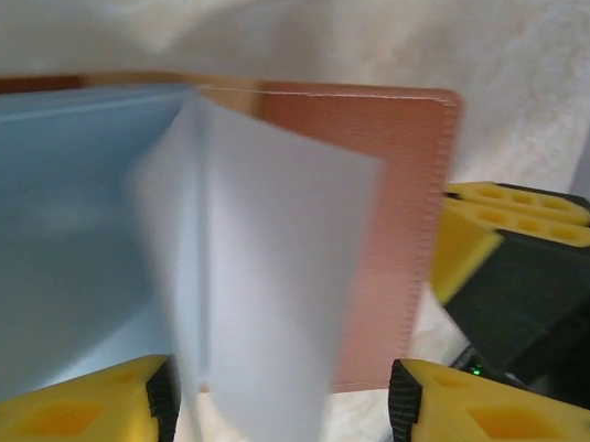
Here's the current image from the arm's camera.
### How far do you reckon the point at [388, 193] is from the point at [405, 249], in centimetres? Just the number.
2.1

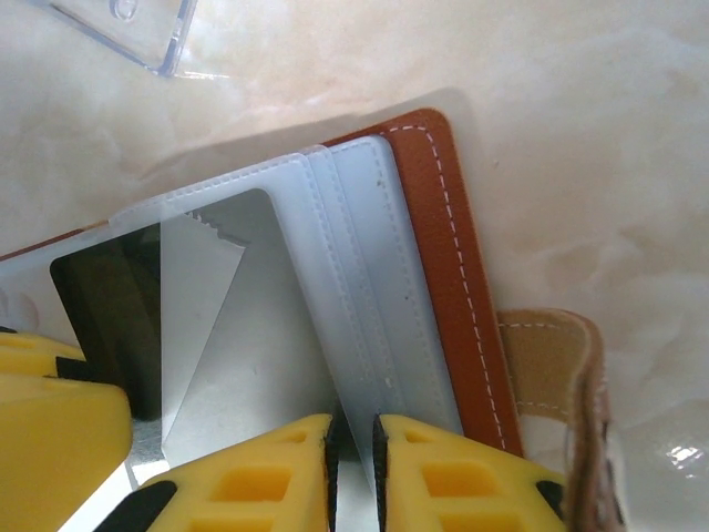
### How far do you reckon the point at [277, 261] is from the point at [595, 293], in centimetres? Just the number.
6.1

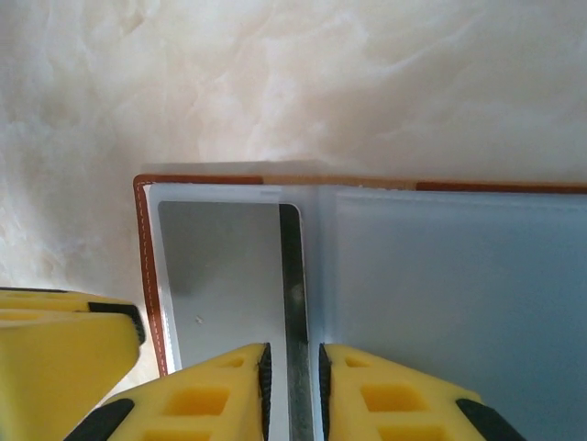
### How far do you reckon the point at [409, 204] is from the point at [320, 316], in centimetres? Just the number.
3.7

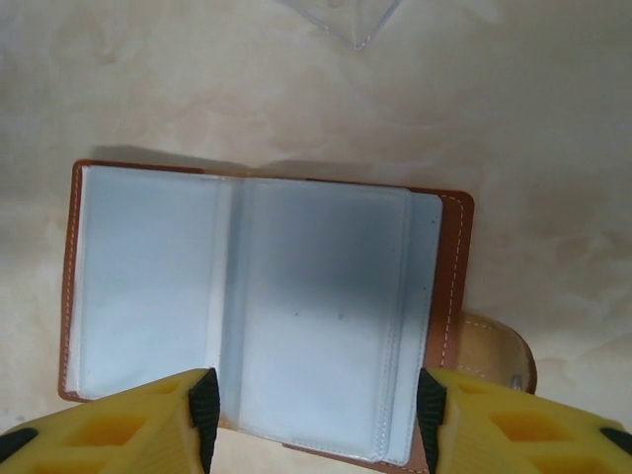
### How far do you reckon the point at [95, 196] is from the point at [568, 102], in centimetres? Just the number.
17.8

